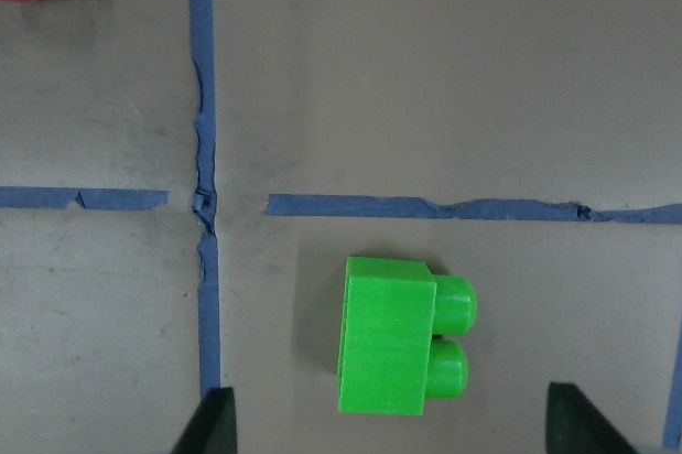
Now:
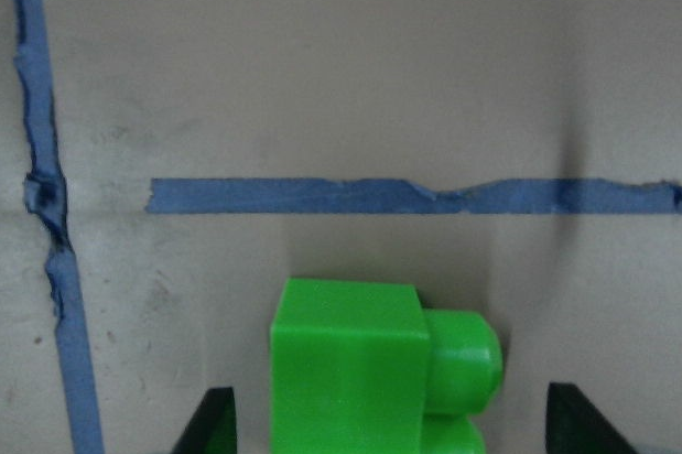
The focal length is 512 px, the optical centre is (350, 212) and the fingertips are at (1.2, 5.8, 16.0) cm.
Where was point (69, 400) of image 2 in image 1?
[201, 335]
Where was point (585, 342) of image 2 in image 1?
[527, 299]
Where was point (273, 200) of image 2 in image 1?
[341, 208]
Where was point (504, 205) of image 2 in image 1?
[478, 214]
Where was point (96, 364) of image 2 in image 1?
[222, 311]
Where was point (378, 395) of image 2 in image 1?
[406, 319]
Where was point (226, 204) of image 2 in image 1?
[313, 210]
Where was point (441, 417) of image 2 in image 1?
[441, 339]
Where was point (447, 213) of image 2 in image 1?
[445, 218]
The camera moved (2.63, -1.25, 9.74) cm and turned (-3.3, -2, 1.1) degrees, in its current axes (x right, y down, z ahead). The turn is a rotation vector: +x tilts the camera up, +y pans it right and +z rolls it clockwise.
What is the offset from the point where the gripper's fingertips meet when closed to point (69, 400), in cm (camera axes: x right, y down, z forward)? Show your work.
In image 1: (201, 335)
Lens distortion: small
Without the rotation = (201, 335) rotated by (3.3, 2, -1.1) degrees = (224, 306)
Shift in x = 224 − 69 = 155 px
Pixels from centre = 224 − 350 = -126 px
Depth = (focal length × move right − pixels from centre × move ahead) / shift = (512 × 2.63 − (-126) × 9.74) / 155 = (1346.56 − (-1227.24)) / 155 = 2573.8 / 155 = 16.6 cm
Right of the camera = (x − centre x) × depth / focal length = (69 − 350) × 16.6 / 512 = -9.1 cm
Down from the camera = (y − centre y) × depth / focal length = (400 − 212) × 16.6 / 512 = 6.1 cm
Offset = (right, down, depth) − fingertips = (-9.1, 6.1, 16.6) − (1.2, 5.8, 16.0) = (-10.3, 0.3, 0.6) cm
Between the fingers? no
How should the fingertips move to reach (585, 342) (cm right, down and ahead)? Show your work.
In image 1: (527, 299)
Lens distortion: small
Without the rotation = (527, 299) rotated by (3.3, 2, -1.1) degrees = (547, 266)
Shift in y = 266 − 342 = -76 px
Pixels from centre = 266 − 212 = 54 px
Depth = (focal length × move down − pixels from centre × move ahead) / shift = (512 × (-1.25) − 54 × 9.74) / (-76) = (-640 − 525.96) / (-76) = -1165.96 / (-76) = 15.3 cm
Right of the camera = (x − centre x) × depth / focal length = (585 − 350) × 15.3 / 512 = 7.0 cm
Down from the camera = (y − centre y) × depth / focal length = (342 − 212) × 15.3 / 512 = 3.9 cm
Offset = (right, down, depth) − fingertips = (7.0, 3.9, 15.3) − (1.2, 5.8, 16.0) = (5.8, -1.9, -0.7) cm
Between the fingers? no
